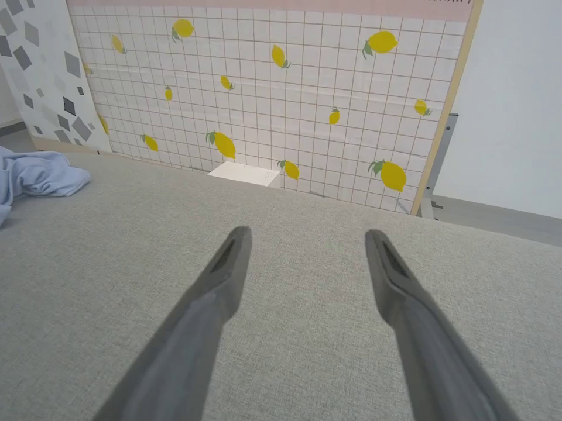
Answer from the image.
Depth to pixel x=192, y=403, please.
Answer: 63 millimetres.
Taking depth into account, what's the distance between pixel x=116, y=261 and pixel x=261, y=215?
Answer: 176 millimetres.
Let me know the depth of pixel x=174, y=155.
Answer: 1162 millimetres.
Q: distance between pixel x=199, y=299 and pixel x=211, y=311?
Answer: 5 millimetres.
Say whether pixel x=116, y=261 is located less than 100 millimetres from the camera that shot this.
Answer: No.
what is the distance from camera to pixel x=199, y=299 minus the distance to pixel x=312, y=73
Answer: -732 millimetres.
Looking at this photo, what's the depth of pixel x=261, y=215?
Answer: 394 millimetres.
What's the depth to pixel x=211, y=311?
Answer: 78 millimetres.
